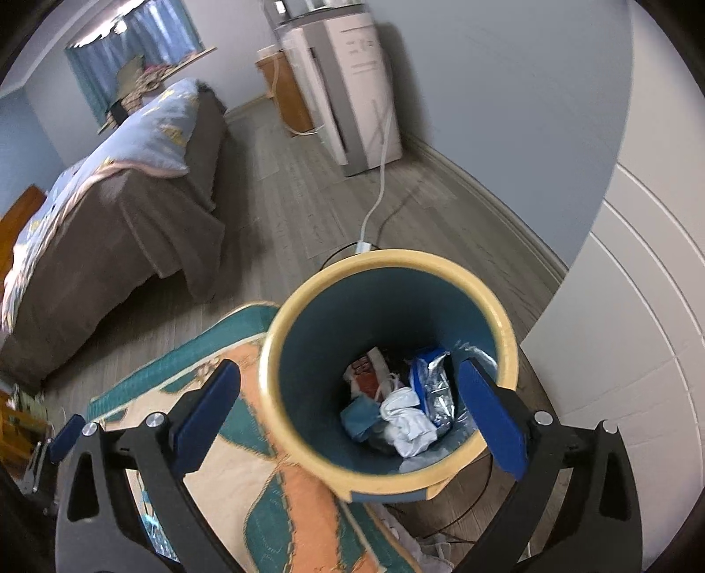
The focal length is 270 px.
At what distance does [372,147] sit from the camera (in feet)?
2.79

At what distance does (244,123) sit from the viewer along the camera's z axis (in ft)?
6.20

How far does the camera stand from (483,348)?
0.28 metres

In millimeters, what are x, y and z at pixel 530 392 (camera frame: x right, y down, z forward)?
(344, 196, 400)

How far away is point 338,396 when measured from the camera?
418 mm

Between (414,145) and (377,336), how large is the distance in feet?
2.48

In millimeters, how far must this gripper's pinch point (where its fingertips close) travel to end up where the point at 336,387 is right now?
317

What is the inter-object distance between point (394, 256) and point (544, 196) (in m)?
0.39

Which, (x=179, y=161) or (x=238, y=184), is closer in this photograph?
(x=179, y=161)

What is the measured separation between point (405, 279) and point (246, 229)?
74.2 centimetres

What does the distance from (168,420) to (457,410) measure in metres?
0.41

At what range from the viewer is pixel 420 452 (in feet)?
1.04

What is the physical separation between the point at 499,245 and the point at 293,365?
0.57 m

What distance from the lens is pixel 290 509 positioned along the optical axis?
0.20 meters

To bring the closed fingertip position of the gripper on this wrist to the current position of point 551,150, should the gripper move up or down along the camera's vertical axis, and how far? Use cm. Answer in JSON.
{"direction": "up", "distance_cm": 28.8}

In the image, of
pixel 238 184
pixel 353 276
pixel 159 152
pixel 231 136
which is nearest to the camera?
pixel 353 276

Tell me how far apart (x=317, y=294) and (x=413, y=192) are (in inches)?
23.79

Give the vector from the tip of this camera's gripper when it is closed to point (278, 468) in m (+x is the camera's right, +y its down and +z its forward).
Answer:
(-0.074, 0.151, 0.101)

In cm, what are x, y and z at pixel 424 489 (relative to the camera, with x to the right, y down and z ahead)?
(6.4, 16.7, 17.5)

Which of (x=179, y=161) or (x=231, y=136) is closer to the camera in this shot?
(x=179, y=161)

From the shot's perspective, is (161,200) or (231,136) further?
(231,136)

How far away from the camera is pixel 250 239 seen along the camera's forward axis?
2.812 feet

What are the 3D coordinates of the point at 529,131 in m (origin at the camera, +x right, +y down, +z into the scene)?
(0.346, -0.302, 0.367)

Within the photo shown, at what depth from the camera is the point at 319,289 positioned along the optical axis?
0.32 metres

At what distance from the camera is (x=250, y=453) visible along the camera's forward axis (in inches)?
9.70

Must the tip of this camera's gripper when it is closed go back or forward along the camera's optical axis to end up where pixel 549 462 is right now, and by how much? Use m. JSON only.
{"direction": "back", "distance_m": 0.086}

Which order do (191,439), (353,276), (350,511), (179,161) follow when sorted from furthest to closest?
(179,161) → (353,276) → (350,511) → (191,439)
